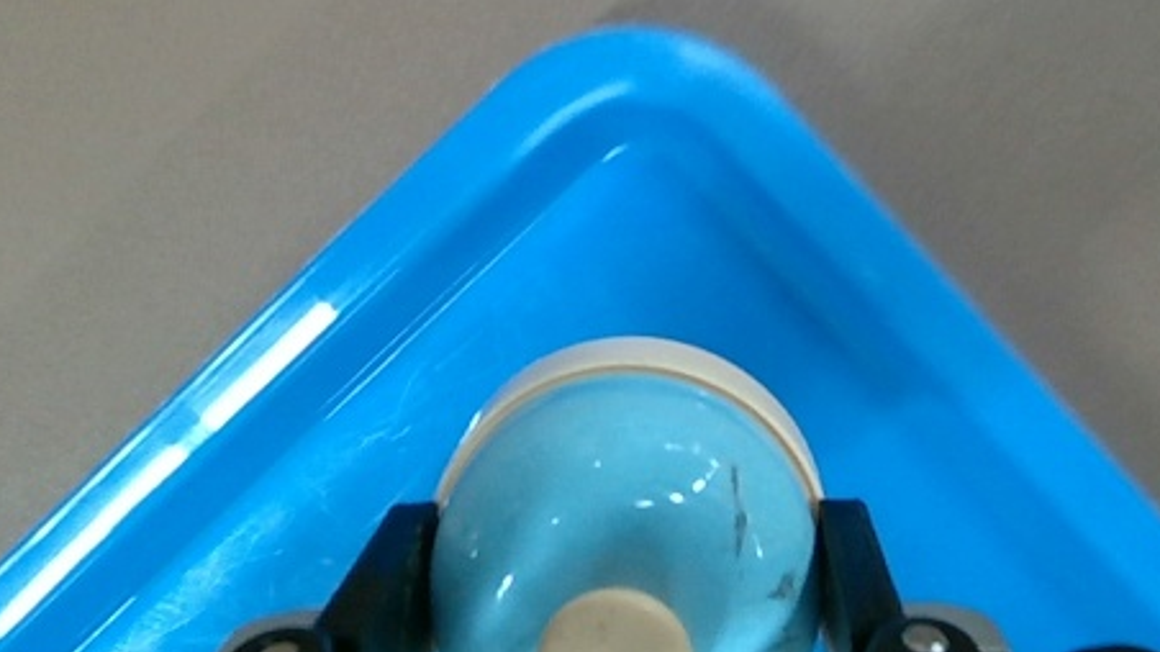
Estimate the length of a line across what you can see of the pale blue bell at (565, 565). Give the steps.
Actual span ≈ 5.3 cm
Edge pixels: (432, 568), (814, 560)
Span in pixels = √((814 - 432)² + (568 - 560)²) = 382 px
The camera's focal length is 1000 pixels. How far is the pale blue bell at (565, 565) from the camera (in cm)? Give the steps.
Distance from the camera = focal length × actual span / span in pixels = 1000 × 5.3 / 382 = 13.9 cm
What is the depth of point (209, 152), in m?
0.224
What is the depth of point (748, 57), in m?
0.222
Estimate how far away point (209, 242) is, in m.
0.226
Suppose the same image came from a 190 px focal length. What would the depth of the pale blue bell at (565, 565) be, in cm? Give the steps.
Distance from the camera = focal length × actual span / span in pixels = 190 × 5.3 / 382 = 2.6 cm
